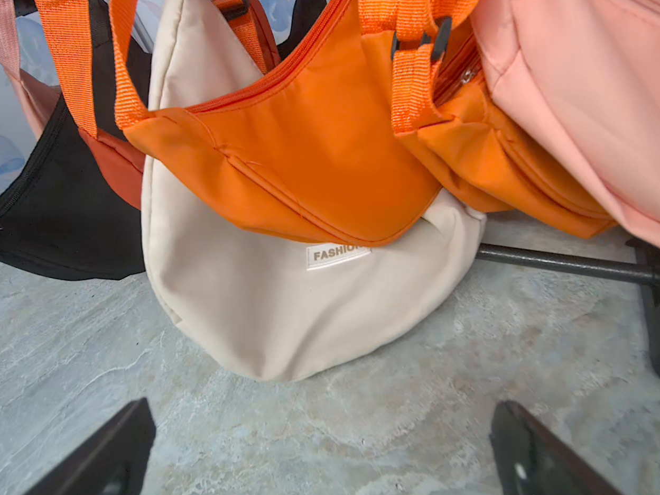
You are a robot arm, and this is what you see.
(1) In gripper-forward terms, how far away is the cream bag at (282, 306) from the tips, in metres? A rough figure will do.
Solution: around 0.14 metres
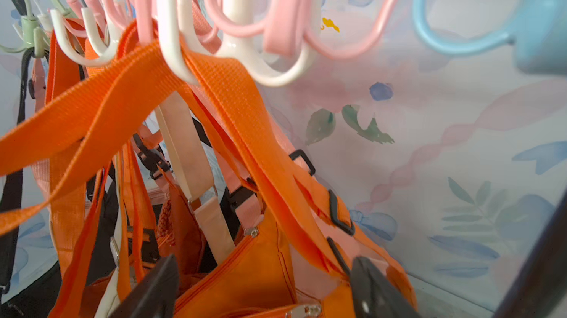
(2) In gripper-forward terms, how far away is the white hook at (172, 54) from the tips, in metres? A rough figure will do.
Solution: around 0.04 metres
